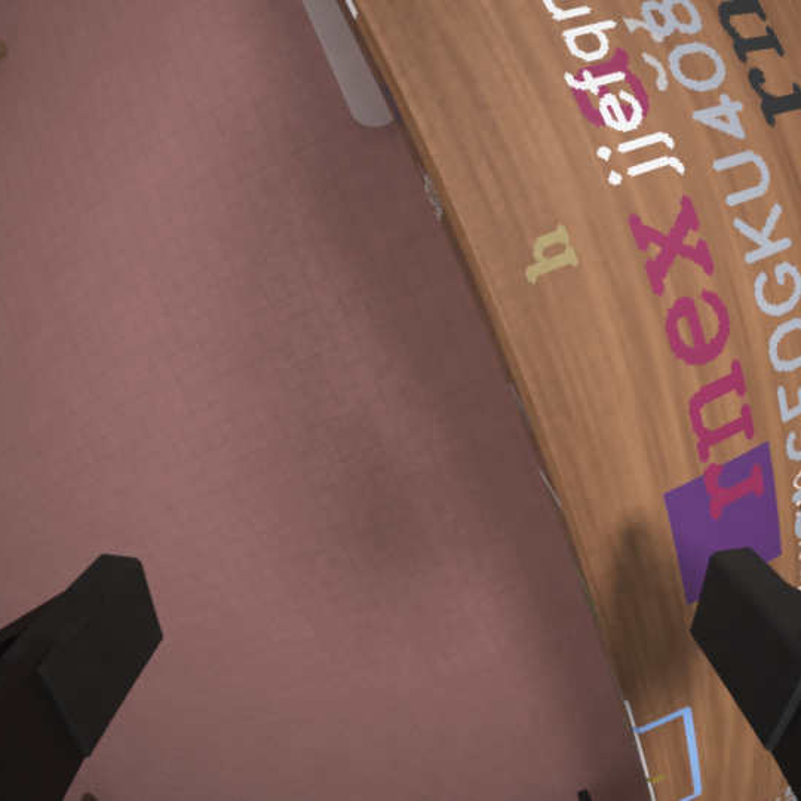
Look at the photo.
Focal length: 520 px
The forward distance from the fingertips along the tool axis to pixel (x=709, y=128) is 4.5 centimetres.
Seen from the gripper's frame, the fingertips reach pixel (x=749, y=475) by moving 8.6 centimetres right, 0.4 centimetres up and 4.4 centimetres forward.
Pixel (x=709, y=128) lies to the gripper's right.
